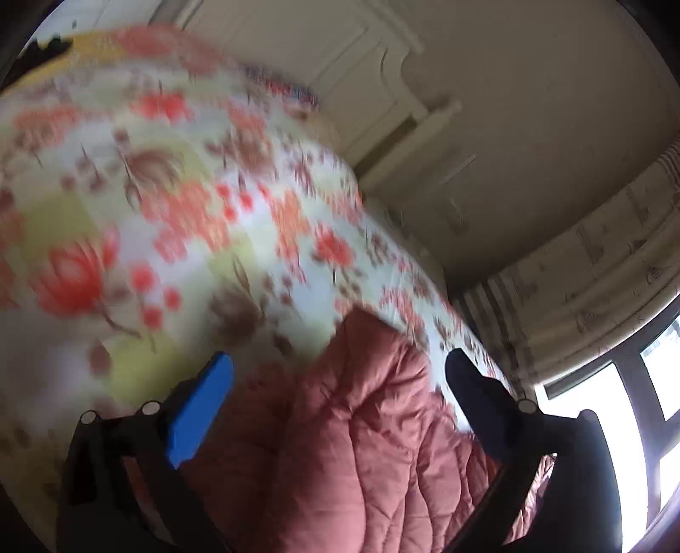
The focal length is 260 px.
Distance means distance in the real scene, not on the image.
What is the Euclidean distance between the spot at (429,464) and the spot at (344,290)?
22.7 centimetres

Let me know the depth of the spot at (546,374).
59.0 centimetres

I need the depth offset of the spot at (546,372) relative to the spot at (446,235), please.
-57.8 centimetres

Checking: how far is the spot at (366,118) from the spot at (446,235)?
65.0 centimetres

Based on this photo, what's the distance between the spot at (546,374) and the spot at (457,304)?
50.2 centimetres

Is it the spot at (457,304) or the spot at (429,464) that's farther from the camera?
the spot at (457,304)

